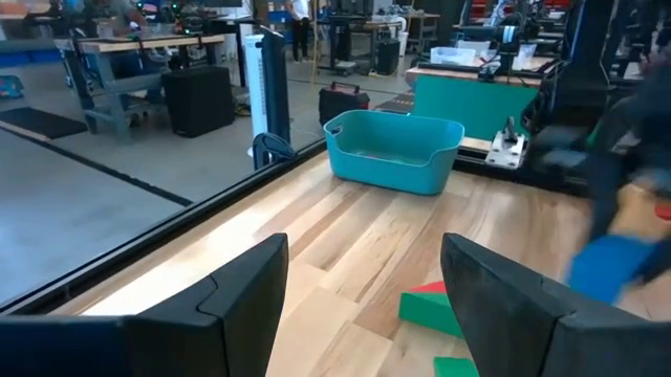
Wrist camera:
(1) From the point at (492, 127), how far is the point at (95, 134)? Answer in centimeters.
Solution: Around 367.6 cm, point to point.
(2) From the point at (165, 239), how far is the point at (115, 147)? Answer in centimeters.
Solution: Around 328.3 cm, point to point.
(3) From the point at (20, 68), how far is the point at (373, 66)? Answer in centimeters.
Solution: Around 456.2 cm, point to point.
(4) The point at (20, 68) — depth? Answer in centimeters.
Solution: About 428.8 cm.
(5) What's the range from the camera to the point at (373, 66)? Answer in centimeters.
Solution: About 472.5 cm from the camera.
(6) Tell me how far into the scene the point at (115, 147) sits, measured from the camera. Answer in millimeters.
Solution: The point at (115, 147) sits about 3082 mm away.
